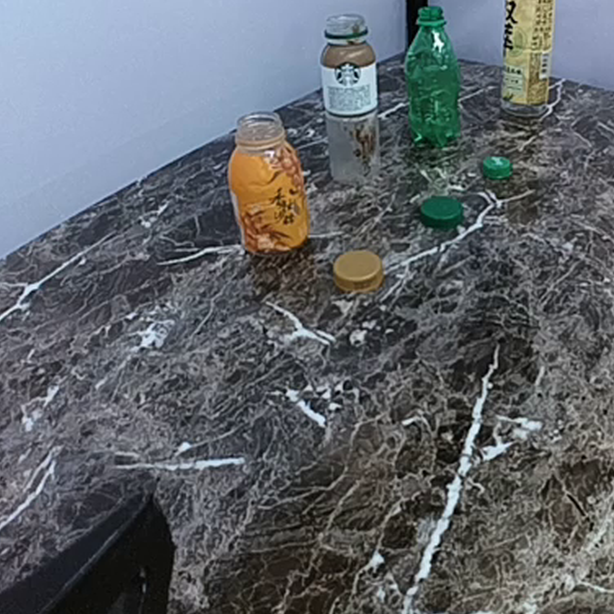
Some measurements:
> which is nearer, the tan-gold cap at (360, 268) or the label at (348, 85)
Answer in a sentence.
Weighing the tan-gold cap at (360, 268) against the label at (348, 85) for camera distance, the nearer is the tan-gold cap.
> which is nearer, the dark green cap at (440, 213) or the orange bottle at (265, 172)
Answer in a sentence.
Weighing the dark green cap at (440, 213) against the orange bottle at (265, 172) for camera distance, the nearer is the orange bottle.
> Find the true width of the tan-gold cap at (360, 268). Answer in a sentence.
The tan-gold cap at (360, 268) is roughly 3.9 centimetres across.
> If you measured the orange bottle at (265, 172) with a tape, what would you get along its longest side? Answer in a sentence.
A ruler laid along the orange bottle at (265, 172) would read about 11.4 centimetres.
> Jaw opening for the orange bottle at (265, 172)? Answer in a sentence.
To grasp the orange bottle at (265, 172), the gripper must open about 6.0 centimetres.
